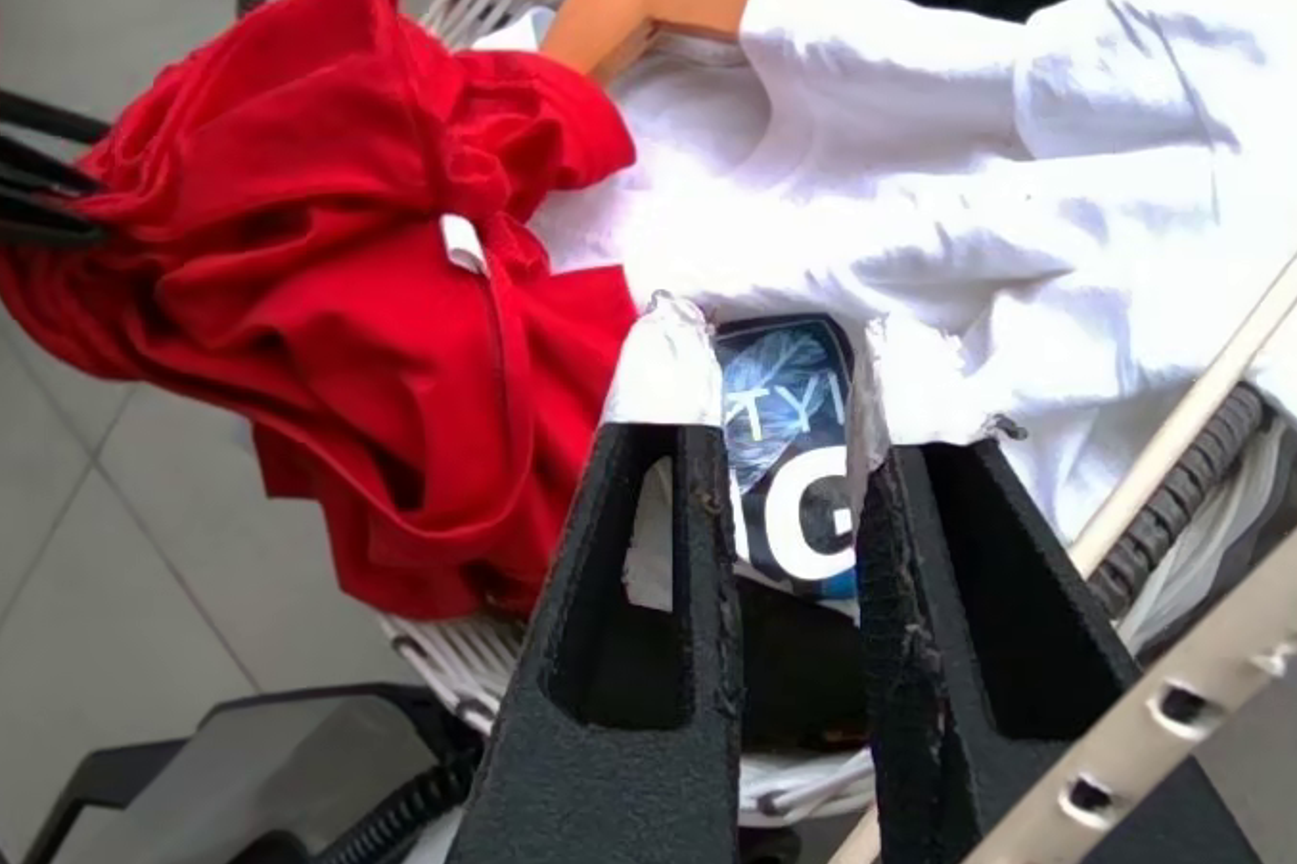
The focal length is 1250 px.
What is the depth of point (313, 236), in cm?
38.1
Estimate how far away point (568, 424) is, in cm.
38.5
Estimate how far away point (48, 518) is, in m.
1.159
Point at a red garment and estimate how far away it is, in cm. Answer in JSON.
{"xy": [269, 294], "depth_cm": 38.6}
